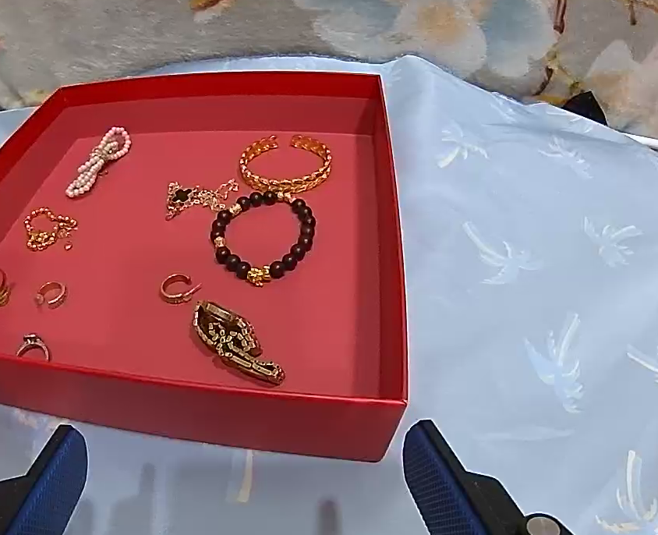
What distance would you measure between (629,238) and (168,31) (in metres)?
0.415

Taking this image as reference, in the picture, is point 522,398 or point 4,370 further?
point 522,398

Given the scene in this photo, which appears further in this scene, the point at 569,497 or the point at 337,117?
the point at 337,117

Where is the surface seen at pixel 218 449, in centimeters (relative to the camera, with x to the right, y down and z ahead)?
(-4.2, 7.2, 17.7)

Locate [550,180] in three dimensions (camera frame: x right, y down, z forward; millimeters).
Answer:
(155, -61, 307)

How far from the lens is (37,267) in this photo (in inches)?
9.57

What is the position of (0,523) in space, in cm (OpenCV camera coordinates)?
(-5.5, 4.4, 6.0)

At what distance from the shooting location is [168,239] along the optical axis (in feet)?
0.855

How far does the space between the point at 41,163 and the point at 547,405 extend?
349 millimetres

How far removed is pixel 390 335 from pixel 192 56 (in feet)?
1.165

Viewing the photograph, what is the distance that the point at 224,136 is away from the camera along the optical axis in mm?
336

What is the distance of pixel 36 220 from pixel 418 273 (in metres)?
0.239

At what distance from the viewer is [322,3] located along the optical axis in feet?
1.211

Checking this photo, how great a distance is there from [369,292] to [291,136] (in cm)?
15.1

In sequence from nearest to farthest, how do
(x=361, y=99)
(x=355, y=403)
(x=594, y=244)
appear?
(x=355, y=403)
(x=594, y=244)
(x=361, y=99)

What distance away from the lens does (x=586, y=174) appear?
1.022ft

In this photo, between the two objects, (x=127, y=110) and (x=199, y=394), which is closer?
(x=199, y=394)

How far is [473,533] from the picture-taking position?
7.4 cm

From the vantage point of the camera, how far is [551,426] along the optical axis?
194 millimetres

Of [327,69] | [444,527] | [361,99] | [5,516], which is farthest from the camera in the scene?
[327,69]

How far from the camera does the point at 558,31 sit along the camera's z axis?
0.352m

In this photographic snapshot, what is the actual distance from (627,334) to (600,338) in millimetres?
23

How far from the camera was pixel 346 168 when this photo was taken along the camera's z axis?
0.310 metres
